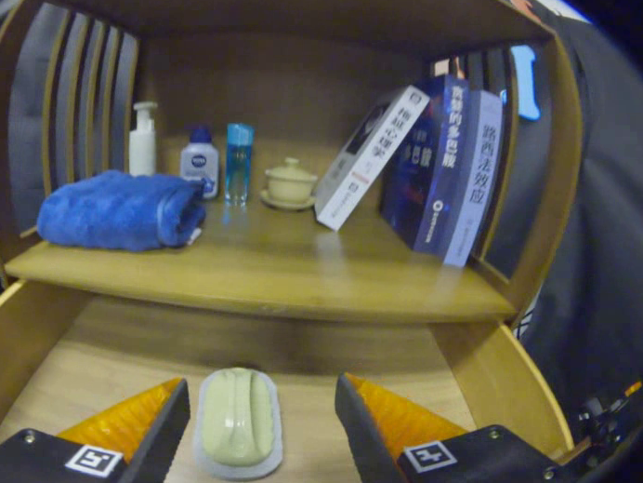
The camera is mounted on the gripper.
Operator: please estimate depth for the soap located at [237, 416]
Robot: about 19.5 centimetres
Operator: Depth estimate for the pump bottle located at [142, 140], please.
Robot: about 38.6 centimetres
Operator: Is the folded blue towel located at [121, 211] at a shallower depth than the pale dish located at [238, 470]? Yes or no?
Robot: no
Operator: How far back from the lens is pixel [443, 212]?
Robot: about 36.1 centimetres
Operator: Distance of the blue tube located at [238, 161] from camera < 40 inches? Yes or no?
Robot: yes
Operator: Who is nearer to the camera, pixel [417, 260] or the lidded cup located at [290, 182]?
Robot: pixel [417, 260]
